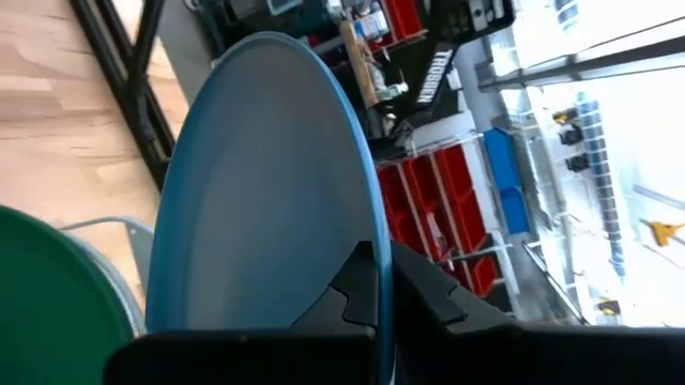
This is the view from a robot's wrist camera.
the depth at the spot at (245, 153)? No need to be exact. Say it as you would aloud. Eighteen centimetres.
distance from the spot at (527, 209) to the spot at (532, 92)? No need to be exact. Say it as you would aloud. One hundred twenty-four centimetres.
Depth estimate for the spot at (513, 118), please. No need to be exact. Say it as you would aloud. Three hundred seventy-three centimetres.
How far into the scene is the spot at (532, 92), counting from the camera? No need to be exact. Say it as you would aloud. Three hundred fifty-six centimetres.
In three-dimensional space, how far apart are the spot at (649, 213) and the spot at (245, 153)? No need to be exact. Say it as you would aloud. Four hundred nine centimetres.
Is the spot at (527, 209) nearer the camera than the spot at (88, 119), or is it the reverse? The spot at (88, 119).
